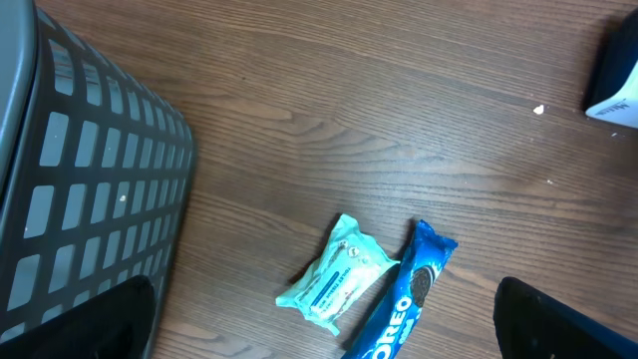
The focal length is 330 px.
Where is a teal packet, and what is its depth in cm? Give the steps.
Location: (353, 262)
Edge pixels: (307, 319), (371, 237)
Size in the image = √((371 - 307)² + (319 - 237)²) = 104 px
Physical size ≈ 11.6 cm
Distance from the camera = focal length · physical size / size in the image = 330 · 11.6 / 104 = 36.8 cm
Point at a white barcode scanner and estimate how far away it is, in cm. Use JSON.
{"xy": [612, 106], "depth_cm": 33.0}
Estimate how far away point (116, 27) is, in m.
0.397
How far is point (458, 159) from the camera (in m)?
0.384
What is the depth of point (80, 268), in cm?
20.5
